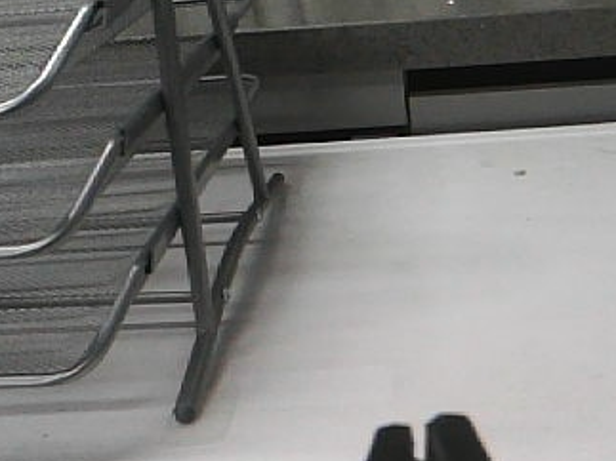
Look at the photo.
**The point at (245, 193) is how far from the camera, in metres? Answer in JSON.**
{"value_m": 0.656}

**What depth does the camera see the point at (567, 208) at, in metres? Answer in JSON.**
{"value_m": 0.602}

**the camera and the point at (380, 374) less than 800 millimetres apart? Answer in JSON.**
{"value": true}

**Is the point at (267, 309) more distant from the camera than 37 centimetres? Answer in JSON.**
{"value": true}

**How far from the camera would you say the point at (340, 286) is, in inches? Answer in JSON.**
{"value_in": 21.6}

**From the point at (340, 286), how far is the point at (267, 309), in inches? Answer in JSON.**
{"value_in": 1.8}

